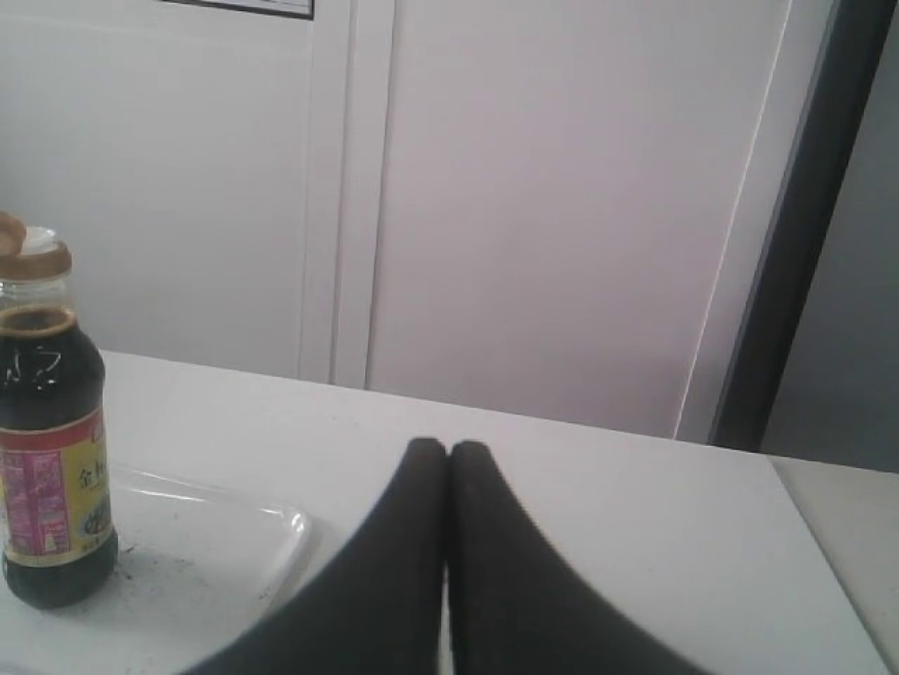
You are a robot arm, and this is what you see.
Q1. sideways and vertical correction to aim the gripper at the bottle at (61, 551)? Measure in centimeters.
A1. left 23.0 centimetres / down 21.2 centimetres

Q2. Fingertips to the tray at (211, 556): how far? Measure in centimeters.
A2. 43.4 centimetres

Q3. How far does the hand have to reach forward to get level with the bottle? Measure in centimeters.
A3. 24.5 centimetres

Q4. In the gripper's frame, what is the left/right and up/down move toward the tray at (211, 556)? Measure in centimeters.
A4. left 16.3 centimetres / down 26.5 centimetres

